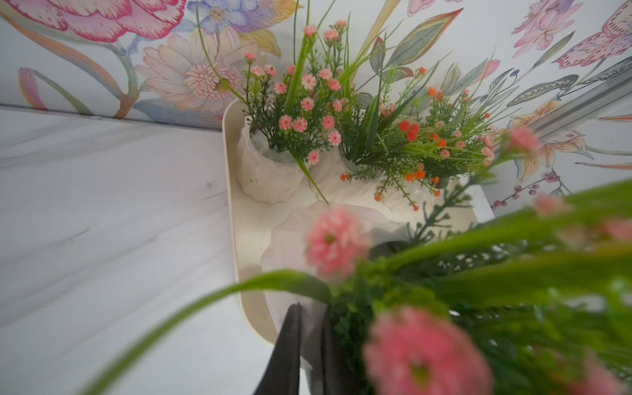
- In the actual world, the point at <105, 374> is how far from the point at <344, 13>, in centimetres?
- about 37 centimetres
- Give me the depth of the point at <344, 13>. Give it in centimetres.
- about 22 centimetres
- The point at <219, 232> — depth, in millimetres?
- about 261 millimetres
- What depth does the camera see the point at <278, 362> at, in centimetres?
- about 6 centimetres
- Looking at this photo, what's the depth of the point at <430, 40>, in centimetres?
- about 26 centimetres
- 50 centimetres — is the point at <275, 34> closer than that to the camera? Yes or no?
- yes
